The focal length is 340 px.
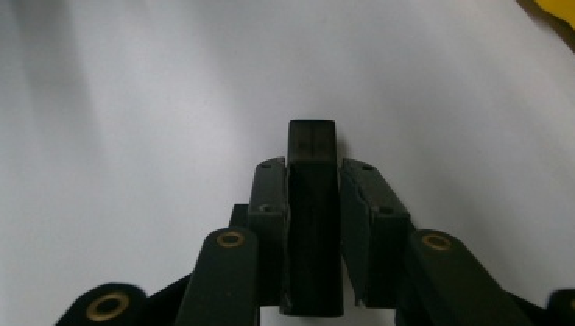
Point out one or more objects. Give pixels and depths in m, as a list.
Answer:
- small black rectangular block (312,208): 0.087 m

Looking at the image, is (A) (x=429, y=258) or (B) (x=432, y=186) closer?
(A) (x=429, y=258)

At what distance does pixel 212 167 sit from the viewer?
4.98 inches

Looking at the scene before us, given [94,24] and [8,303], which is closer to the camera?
[8,303]

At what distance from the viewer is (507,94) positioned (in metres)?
0.132

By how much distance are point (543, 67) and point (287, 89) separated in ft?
0.334

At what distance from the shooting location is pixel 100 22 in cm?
15.0

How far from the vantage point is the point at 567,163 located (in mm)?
123

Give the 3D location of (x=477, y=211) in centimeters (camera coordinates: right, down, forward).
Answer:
(6.6, 1.7, 11.8)

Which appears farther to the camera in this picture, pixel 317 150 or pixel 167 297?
pixel 317 150

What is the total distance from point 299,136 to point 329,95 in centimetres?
4.7

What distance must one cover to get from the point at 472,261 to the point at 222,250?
4.6 cm

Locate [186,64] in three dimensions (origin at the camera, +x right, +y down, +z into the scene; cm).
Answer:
(-4.3, -4.1, 14.1)

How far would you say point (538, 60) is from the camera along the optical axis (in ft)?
0.449

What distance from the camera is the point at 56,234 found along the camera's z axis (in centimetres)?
12.0

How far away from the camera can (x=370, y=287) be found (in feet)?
0.240

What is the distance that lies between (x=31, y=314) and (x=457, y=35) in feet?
0.627

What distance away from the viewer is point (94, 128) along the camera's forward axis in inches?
5.25
